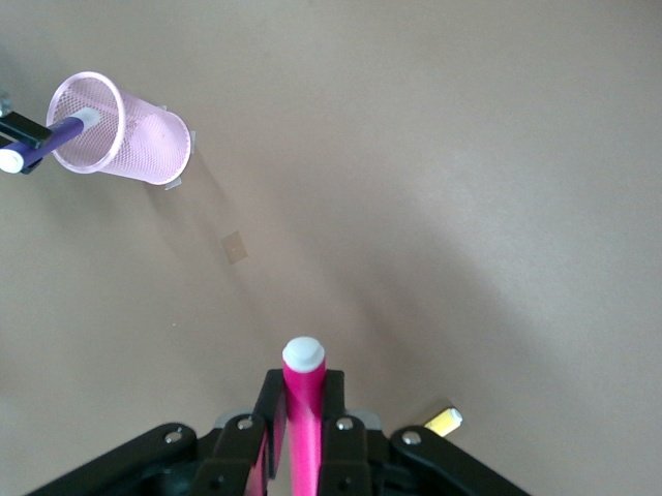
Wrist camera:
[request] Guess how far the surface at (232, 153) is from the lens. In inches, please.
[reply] That's 16.4 in.
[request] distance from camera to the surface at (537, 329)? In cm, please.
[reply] 33.7 cm.
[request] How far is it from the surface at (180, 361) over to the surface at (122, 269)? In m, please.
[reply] They're about 0.126 m apart.
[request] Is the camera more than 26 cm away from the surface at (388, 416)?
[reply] Yep
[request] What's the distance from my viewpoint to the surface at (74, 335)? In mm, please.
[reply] The depth is 478 mm.
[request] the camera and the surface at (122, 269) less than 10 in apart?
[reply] Nope
